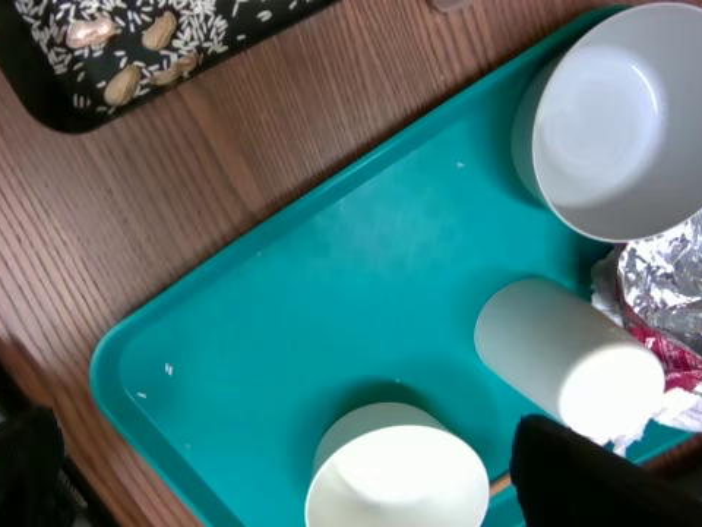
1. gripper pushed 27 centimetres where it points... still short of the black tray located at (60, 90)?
No
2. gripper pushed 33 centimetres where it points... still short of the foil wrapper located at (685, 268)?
No
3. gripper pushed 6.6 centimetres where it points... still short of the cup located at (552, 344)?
Yes
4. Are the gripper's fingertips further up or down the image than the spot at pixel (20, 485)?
In the image, the gripper's fingertips appear further up.
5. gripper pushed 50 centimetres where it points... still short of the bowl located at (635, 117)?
No
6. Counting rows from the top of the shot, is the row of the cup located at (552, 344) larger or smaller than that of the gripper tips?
The row number is smaller for the cup located at (552, 344).
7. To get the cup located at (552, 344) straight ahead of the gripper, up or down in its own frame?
To aim directly at the cup located at (552, 344), the end effector must shift, in its own frame, down.
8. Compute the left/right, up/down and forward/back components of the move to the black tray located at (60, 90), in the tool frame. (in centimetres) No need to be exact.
The hand-frame displacement from the fingertips to the black tray located at (60, 90) is 13 centimetres to the left, 4 centimetres up and 21 centimetres forward.
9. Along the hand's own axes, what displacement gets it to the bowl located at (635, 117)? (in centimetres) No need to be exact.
In the end effector's own frame, reaching the bowl located at (635, 117) takes a move of 21 centimetres to the right, 3 centimetres up and 23 centimetres forward.
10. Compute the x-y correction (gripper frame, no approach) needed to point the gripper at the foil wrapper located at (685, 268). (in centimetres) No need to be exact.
Go 23 centimetres to the right and 5 centimetres down.
